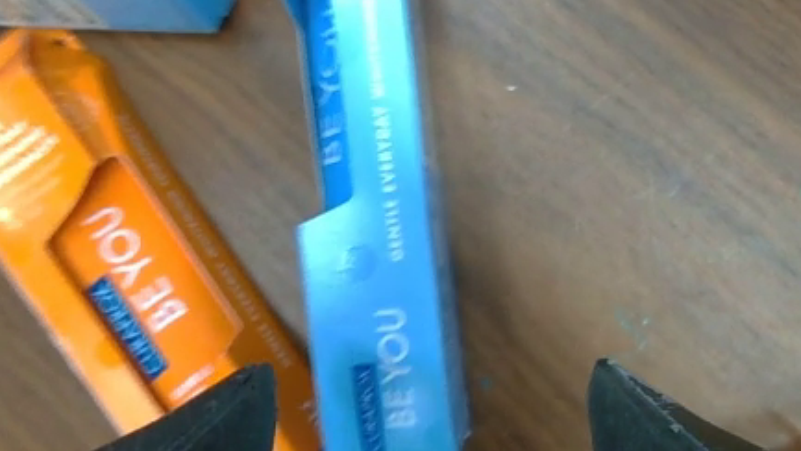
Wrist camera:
Imagine arms parked at each side of the frame. Which arm, left or right, would need to stretch less to reach the orange carton located at (x=49, y=161)?

Left.

If you guide a person facing the camera toward the orange carton located at (x=49, y=161) by clock directions, with 12 straight ahead, is it closer to 9 o'clock or 3 o'clock?

3 o'clock.

